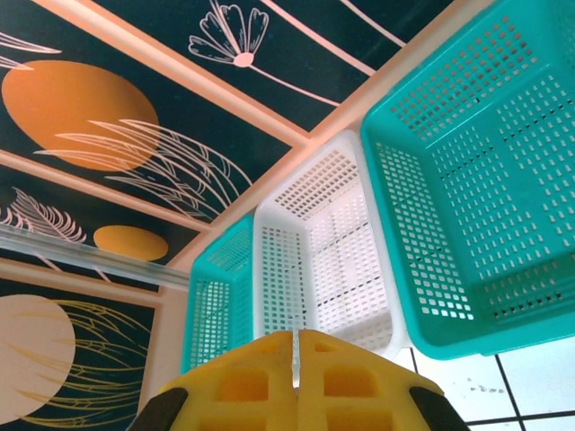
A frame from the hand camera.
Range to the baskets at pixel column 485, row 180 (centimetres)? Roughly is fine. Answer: It's roughly 45 cm from the lens.
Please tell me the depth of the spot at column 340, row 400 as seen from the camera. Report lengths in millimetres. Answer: Somewhere near 60 mm.
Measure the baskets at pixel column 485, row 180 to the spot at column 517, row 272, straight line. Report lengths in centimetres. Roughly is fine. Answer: Somewhere around 13 cm.
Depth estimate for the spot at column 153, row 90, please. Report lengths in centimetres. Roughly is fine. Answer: It's roughly 53 cm from the lens.
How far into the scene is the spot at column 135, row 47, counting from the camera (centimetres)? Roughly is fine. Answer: Around 47 cm.
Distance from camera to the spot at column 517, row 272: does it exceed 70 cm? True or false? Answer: False.
